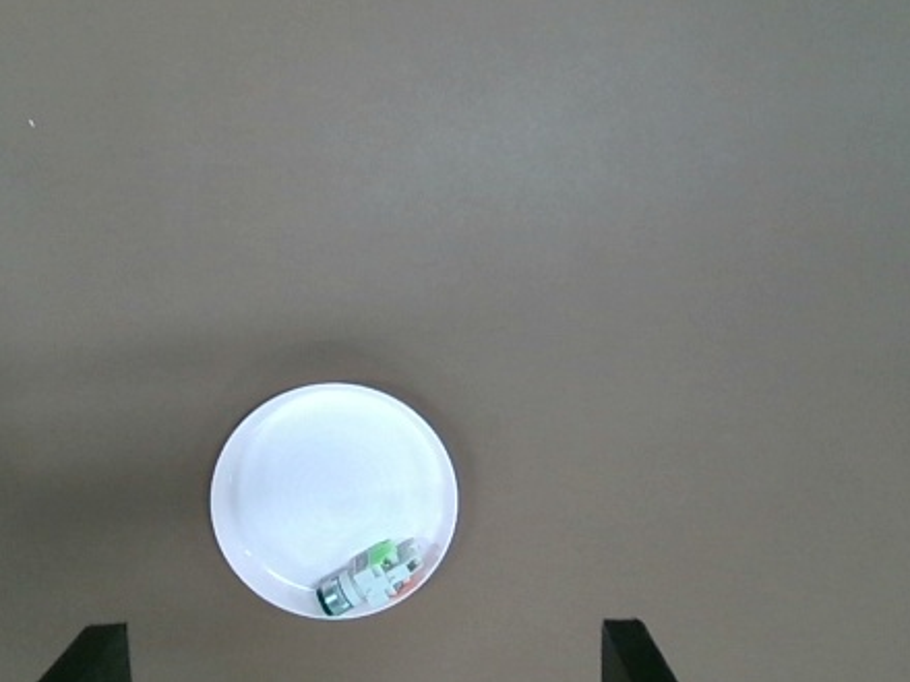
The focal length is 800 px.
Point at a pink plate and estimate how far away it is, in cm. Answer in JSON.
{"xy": [311, 468], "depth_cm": 60.5}
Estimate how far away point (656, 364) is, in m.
0.611
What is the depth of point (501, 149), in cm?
58.0
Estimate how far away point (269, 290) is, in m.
0.587
